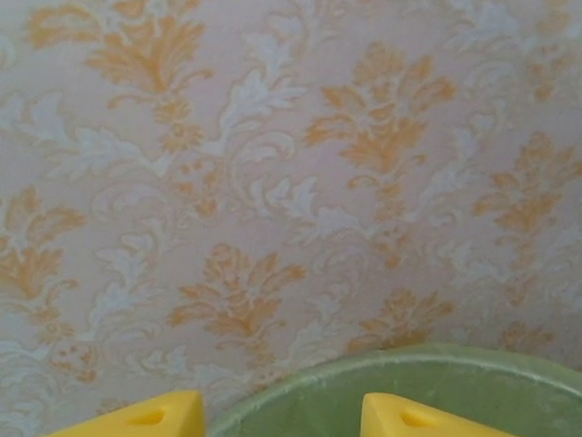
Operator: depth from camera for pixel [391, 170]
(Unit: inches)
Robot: Somewhere near 8.1 in.
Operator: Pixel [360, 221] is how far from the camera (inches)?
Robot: I'd estimate 8.5 in.
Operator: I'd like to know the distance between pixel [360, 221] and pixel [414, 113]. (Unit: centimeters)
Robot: I'd say 4.9 cm.
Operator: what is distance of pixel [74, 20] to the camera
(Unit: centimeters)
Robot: It's roughly 14.1 cm from the lens.
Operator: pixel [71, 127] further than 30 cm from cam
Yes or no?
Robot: No.
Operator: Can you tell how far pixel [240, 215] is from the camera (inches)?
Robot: It's roughly 7.7 in from the lens.
